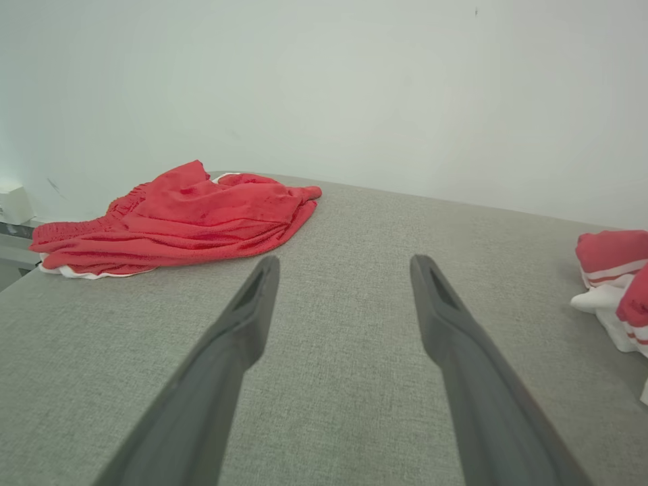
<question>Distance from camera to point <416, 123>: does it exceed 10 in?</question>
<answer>yes</answer>
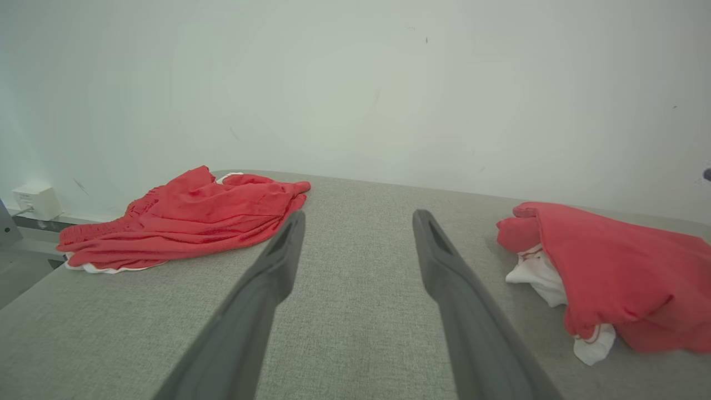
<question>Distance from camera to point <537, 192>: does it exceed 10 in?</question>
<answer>yes</answer>
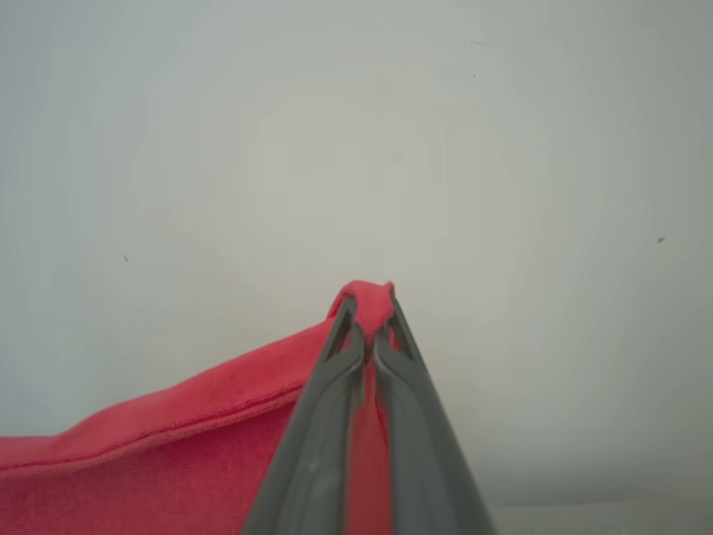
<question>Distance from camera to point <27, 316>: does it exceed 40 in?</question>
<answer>no</answer>
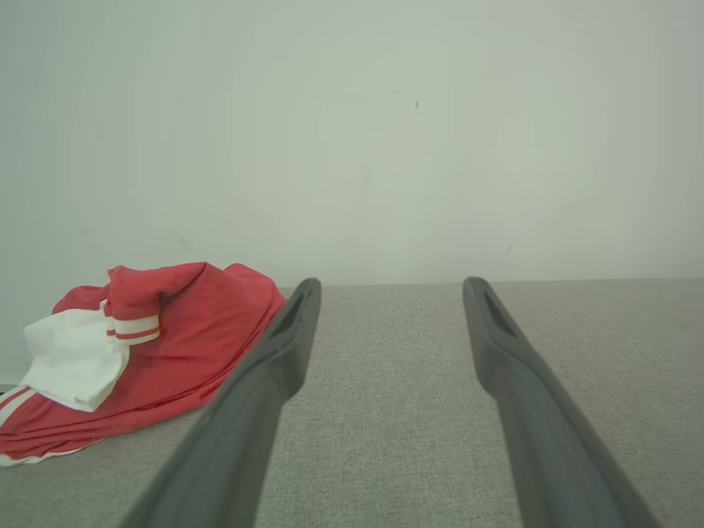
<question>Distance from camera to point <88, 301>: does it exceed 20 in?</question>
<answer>no</answer>
